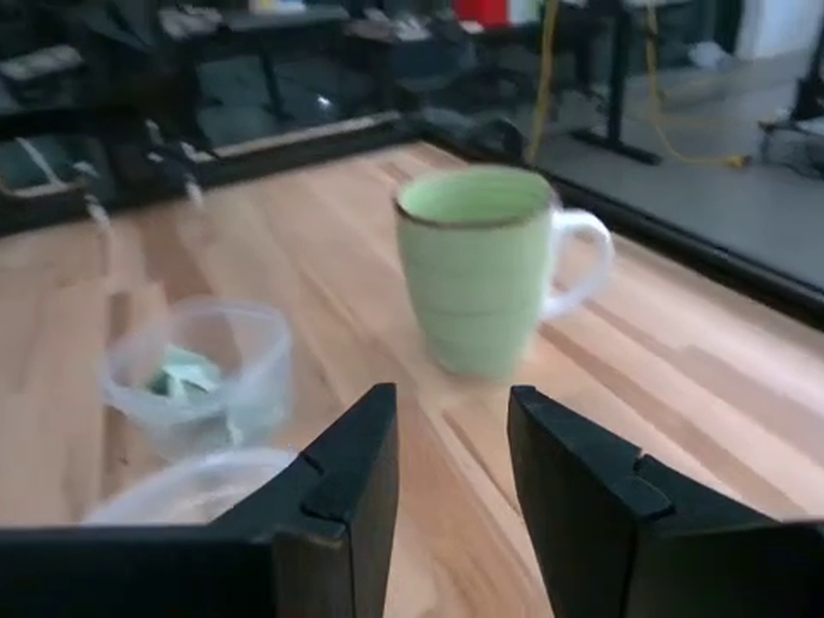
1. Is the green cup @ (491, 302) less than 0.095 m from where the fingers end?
no
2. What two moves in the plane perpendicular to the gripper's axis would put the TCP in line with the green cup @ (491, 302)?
0.034 m to the right; 0.046 m down
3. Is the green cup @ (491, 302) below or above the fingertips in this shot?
above
